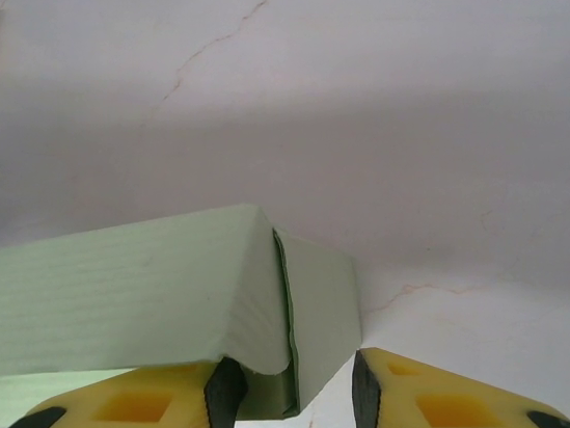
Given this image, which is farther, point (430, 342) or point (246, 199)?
point (246, 199)

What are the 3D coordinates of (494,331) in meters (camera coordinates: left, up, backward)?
(-0.086, -0.048, -0.165)

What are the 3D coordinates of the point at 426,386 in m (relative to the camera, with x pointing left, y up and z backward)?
(-0.025, -0.031, -0.071)

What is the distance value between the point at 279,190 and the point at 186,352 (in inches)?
5.34

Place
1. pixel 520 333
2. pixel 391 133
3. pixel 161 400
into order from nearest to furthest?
pixel 161 400 < pixel 520 333 < pixel 391 133

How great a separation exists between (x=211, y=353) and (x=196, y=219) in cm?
3.7

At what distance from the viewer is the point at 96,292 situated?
9.2cm

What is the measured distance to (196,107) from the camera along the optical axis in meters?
0.224

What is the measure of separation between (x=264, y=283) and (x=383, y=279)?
106mm

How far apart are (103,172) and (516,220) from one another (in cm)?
21.6

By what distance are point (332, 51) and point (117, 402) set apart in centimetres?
18.4

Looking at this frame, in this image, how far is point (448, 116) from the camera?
18.2cm

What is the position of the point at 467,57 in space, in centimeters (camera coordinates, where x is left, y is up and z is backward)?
(-8.2, 7.0, -18.3)

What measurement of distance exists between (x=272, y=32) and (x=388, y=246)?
0.127 m

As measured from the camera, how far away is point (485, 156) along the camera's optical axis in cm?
17.5

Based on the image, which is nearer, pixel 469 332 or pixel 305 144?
pixel 469 332

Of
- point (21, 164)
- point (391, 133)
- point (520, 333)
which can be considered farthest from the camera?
point (21, 164)

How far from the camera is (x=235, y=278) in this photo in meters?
0.081

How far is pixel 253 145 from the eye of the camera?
0.210 meters

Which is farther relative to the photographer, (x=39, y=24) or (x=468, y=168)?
(x=39, y=24)

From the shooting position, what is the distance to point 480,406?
0.217 ft

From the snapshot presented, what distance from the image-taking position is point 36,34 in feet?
0.888

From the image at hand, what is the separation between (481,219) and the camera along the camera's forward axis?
17.2cm
